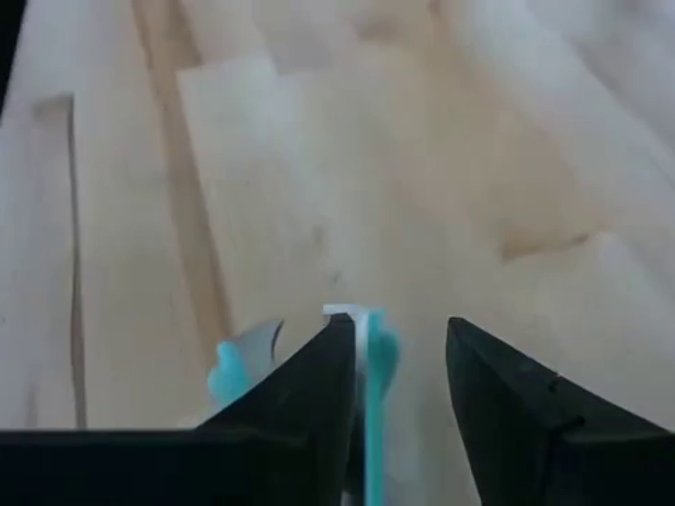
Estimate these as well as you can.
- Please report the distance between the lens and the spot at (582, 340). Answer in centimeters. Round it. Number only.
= 16
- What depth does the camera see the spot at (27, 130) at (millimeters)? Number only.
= 235
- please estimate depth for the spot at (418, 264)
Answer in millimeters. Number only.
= 180
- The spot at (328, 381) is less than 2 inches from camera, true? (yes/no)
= No.
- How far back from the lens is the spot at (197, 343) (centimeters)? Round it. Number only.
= 16
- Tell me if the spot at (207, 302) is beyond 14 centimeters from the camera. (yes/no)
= Yes.
